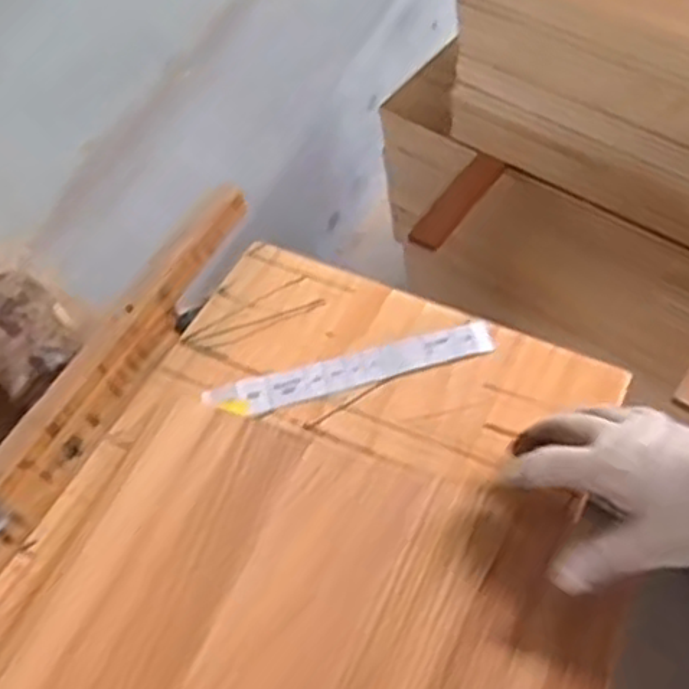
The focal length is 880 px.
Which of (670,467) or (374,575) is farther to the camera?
(374,575)

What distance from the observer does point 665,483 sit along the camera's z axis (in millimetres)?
442

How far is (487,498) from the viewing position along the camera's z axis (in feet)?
1.806

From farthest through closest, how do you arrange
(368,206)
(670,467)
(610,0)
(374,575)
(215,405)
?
1. (368,206)
2. (610,0)
3. (215,405)
4. (374,575)
5. (670,467)

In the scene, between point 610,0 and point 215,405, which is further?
point 610,0

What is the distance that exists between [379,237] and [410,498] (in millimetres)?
1099

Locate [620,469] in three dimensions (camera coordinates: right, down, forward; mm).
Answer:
(150, 68, 459)

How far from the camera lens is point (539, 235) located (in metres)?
0.990

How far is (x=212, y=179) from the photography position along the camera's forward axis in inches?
59.92

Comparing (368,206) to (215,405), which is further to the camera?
(368,206)

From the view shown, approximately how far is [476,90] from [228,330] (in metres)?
0.402

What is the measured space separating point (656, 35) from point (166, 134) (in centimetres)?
94.5

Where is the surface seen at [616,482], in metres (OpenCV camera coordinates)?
(0.149, 0.075, 0.463)

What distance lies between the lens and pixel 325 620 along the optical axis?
1.694 ft

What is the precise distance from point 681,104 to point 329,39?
3.104 feet

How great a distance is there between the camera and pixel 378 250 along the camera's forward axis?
5.362 feet

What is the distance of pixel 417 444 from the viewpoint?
600 mm

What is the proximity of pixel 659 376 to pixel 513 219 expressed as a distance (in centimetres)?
25.6

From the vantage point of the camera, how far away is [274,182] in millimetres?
1576

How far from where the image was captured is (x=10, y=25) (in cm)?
175.6

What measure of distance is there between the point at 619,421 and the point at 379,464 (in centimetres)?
16.4

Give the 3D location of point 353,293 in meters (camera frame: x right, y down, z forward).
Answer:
(0.011, -0.039, 0.677)

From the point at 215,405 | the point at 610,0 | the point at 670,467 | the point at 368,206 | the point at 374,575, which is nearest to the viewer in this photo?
the point at 670,467
